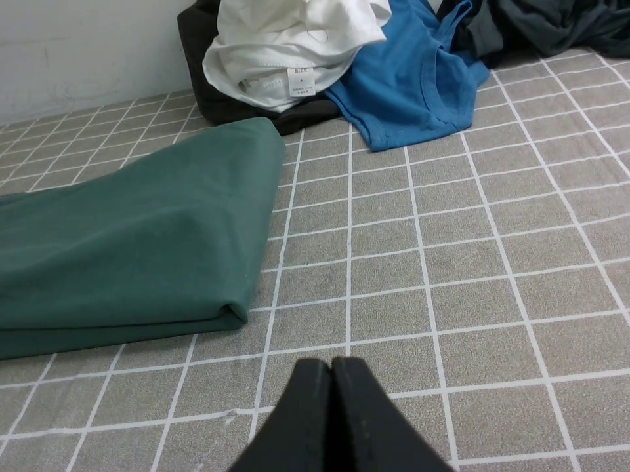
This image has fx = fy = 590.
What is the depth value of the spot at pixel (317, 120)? 0.606 metres
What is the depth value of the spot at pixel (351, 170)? 0.507 metres
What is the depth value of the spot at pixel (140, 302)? 0.373 metres
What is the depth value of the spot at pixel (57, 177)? 0.658 metres
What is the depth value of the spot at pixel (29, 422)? 0.358 metres
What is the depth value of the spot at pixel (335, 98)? 0.602 metres
